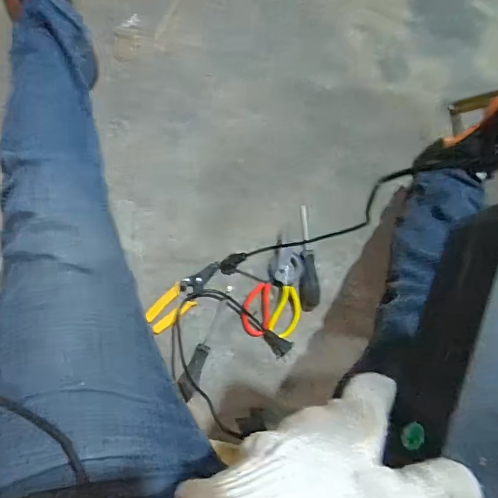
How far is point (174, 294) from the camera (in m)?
0.779
